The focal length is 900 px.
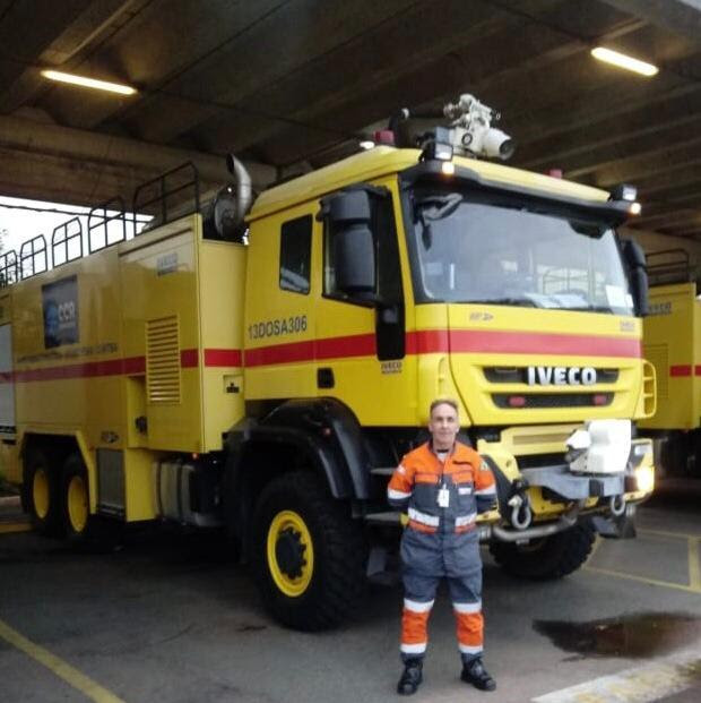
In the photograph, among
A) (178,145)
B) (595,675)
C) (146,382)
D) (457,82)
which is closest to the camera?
(595,675)

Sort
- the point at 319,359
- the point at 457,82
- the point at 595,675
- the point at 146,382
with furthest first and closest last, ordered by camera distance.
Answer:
the point at 457,82 > the point at 146,382 > the point at 319,359 > the point at 595,675

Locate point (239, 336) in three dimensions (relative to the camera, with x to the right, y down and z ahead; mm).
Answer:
(-856, -113, 6949)

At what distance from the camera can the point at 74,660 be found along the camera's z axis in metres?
5.49

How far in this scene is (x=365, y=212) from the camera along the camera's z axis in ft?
17.7

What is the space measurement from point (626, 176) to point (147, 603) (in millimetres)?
13149

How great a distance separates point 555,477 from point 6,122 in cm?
1091

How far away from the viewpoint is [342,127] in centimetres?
1429

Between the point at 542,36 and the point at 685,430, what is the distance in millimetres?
4999

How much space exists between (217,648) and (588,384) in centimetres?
295

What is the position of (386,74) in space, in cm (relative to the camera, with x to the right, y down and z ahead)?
(46, -357, 1166)

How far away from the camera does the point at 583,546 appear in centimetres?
711

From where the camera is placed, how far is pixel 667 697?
4727 millimetres

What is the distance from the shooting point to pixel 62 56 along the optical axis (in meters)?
11.0

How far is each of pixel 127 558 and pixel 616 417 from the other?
489 centimetres

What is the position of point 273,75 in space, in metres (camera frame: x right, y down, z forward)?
(-1.01, -3.59, 11.77)

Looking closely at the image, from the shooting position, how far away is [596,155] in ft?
51.7

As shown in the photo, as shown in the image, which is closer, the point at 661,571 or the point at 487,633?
the point at 487,633

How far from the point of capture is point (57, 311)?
9344 mm

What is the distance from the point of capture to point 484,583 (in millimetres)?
7344

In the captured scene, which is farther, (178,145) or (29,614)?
(178,145)

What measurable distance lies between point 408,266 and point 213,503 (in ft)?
9.02

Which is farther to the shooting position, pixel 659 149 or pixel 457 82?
pixel 659 149
